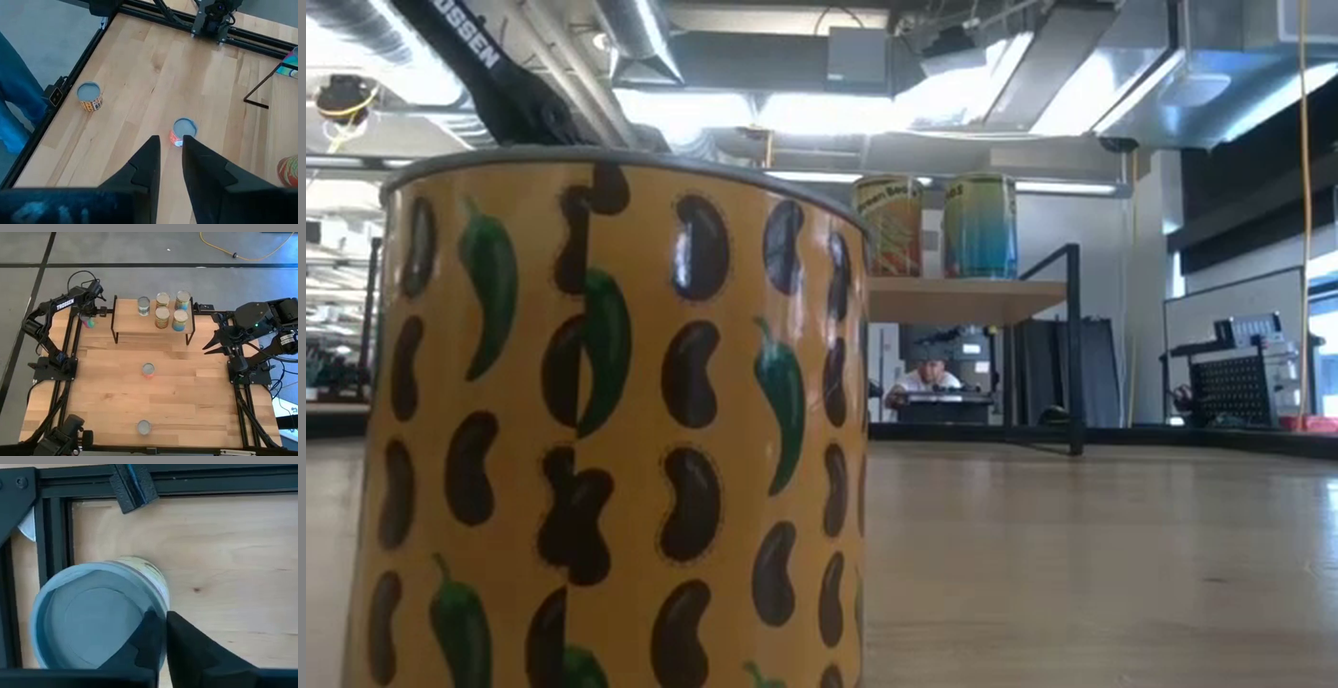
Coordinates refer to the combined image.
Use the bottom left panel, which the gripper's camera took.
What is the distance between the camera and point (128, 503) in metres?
0.15

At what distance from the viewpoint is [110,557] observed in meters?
0.18

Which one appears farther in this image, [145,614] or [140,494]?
[140,494]

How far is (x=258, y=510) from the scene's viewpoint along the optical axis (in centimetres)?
16.3

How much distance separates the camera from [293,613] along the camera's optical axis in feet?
0.56

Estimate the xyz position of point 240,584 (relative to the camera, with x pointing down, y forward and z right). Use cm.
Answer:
(0.7, 17.3, 6.7)

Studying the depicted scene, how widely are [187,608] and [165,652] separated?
0.292ft

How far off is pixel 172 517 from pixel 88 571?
92mm

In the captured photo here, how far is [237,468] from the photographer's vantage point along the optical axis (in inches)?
5.94

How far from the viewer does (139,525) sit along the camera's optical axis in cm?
17.4

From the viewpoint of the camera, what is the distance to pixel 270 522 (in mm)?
163

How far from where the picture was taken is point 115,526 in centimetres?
17.6

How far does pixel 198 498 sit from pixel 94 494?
73 millimetres

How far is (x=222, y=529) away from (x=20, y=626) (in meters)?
0.18

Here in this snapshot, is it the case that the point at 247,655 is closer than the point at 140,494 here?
No

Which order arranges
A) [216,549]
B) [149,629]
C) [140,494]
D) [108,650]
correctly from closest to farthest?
1. [149,629]
2. [108,650]
3. [140,494]
4. [216,549]

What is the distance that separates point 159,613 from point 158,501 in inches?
3.84

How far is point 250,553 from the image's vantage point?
0.17 meters

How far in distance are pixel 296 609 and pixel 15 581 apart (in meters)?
0.22

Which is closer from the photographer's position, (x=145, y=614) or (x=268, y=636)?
(x=145, y=614)

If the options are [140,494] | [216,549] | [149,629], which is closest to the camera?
[149,629]

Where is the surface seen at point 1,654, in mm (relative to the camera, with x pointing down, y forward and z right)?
(65, 185, -123)

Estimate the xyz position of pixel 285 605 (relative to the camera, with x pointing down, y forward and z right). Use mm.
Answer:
(21, 172, 98)
